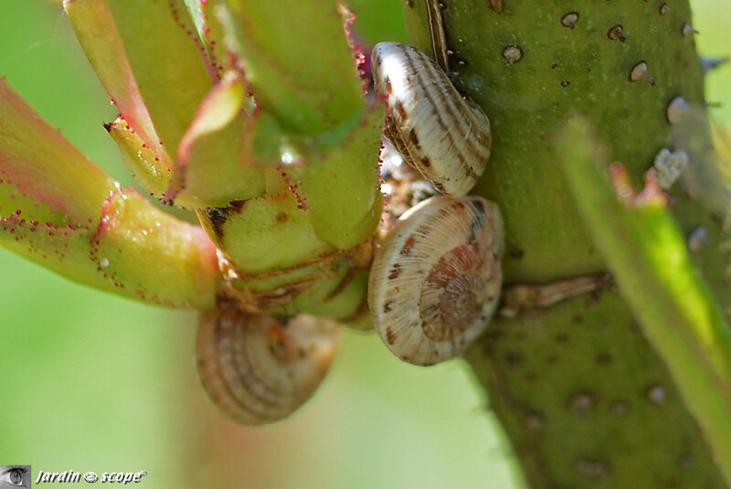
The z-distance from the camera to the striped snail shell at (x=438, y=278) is 0.086 meters.
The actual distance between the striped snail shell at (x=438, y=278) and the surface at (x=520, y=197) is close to 0.009 meters.
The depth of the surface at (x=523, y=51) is 0.081 meters.
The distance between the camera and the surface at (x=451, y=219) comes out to 0.084 meters.
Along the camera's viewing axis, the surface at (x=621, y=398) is 0.097 meters out.
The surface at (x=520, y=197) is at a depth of 0.088 meters.
